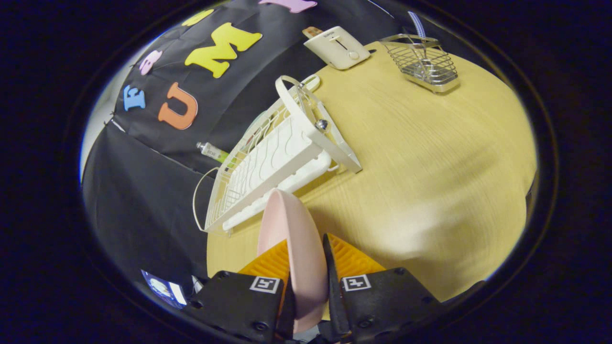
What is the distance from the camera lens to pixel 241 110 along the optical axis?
2.293ft

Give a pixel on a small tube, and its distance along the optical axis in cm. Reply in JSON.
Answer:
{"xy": [213, 152], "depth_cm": 56.5}

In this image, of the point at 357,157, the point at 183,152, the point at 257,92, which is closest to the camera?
the point at 357,157

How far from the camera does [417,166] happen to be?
0.14 m

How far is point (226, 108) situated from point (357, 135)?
77.3cm

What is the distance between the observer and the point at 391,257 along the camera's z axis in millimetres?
110

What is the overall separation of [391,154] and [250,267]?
0.19 m

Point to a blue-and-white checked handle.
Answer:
(417, 24)

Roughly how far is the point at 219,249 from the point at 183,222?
0.54m

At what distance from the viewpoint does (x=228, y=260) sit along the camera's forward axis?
1.087 ft

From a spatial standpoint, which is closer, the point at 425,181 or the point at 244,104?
the point at 425,181

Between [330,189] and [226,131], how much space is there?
84.1 centimetres

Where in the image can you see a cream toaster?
[337,47]

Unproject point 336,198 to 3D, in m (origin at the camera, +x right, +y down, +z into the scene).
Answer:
(0.033, 0.033, 0.194)

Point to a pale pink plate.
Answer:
(291, 224)

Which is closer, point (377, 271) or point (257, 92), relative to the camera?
point (377, 271)

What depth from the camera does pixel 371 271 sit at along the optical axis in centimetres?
7.5

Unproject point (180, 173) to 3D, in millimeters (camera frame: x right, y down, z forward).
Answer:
(-910, -17, 792)

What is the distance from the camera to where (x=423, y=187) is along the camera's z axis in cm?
12.2

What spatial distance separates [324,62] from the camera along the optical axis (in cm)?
53.7

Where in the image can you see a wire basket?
[428,64]

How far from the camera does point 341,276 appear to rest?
7.4cm

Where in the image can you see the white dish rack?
[272, 162]
